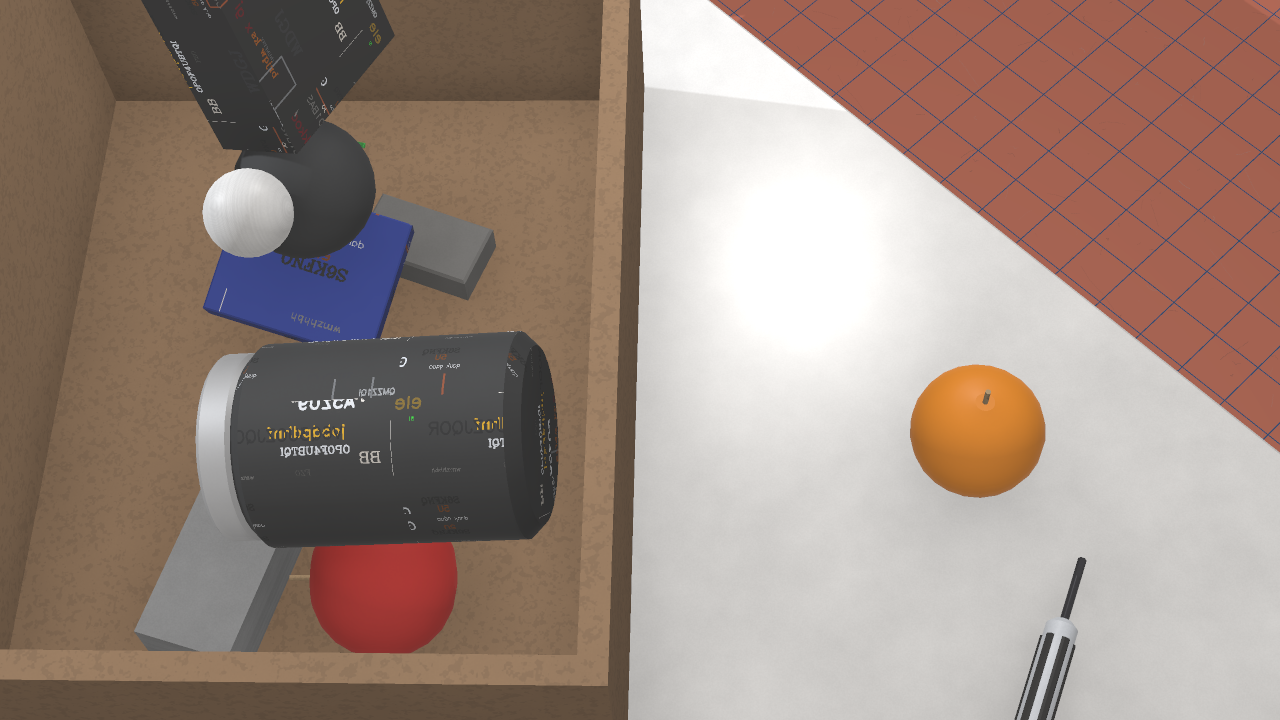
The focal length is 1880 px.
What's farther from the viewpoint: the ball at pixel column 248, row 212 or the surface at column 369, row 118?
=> The surface at column 369, row 118 is farther.
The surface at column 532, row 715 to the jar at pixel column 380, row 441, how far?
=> I'd say 0.127m.
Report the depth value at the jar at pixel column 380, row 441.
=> I'd estimate 0.752m.
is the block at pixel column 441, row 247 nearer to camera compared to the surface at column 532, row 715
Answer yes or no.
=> No
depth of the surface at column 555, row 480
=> The camera is 0.813m from the surface at column 555, row 480.
